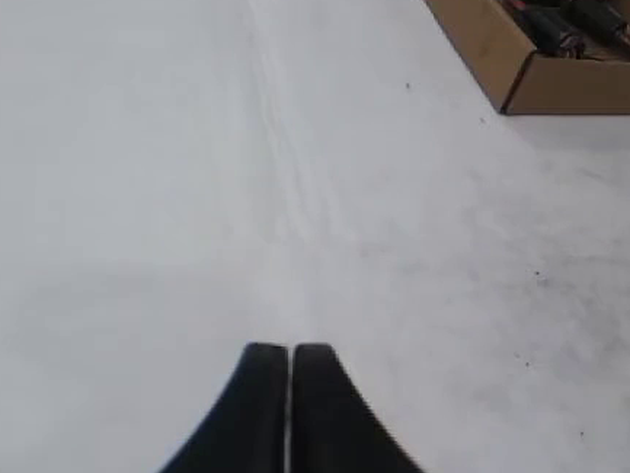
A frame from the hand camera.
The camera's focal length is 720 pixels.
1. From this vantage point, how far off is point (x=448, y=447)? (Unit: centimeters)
around 24.4 centimeters
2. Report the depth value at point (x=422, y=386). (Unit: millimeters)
around 257 millimeters
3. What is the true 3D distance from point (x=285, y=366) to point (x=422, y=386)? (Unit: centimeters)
around 15.9 centimeters
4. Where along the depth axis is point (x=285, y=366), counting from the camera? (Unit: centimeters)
around 10.8 centimeters
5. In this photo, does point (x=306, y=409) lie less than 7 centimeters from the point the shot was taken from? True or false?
false
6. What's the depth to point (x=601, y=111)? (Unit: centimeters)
around 40.2 centimeters
